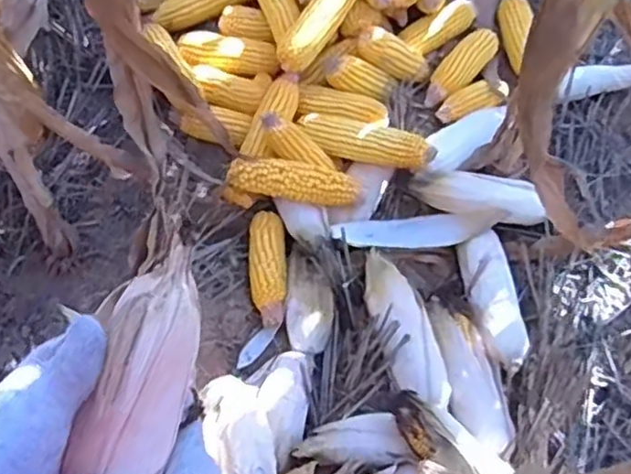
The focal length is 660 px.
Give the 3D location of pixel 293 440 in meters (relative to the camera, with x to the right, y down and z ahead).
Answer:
(-0.027, 0.247, 0.794)

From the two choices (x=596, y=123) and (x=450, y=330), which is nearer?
(x=450, y=330)

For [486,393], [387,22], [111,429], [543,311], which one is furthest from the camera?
[387,22]

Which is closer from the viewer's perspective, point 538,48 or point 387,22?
point 538,48

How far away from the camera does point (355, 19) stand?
3.403 feet

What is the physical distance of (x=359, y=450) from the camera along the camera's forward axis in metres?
0.754

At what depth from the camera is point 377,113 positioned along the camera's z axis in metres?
1.005

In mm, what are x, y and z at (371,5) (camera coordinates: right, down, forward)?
(84, -347, 1011)

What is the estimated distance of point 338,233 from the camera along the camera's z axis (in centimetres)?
91.6

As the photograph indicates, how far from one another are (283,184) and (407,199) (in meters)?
0.194

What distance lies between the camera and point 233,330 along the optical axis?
882 millimetres

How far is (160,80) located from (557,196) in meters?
0.495

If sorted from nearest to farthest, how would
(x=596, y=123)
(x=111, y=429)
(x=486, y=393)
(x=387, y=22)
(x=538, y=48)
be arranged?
(x=111, y=429) → (x=538, y=48) → (x=486, y=393) → (x=596, y=123) → (x=387, y=22)

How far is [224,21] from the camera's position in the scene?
1045 mm

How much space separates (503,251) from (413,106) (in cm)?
27.3

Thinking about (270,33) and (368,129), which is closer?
(368,129)

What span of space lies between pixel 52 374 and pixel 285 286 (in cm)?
57.1

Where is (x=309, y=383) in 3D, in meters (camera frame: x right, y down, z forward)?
(-0.008, 0.191, 0.855)

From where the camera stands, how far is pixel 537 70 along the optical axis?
0.659m

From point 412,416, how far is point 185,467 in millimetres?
420

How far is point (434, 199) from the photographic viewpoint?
3.059 feet

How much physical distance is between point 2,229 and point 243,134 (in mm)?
360

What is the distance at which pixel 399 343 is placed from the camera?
80.1cm
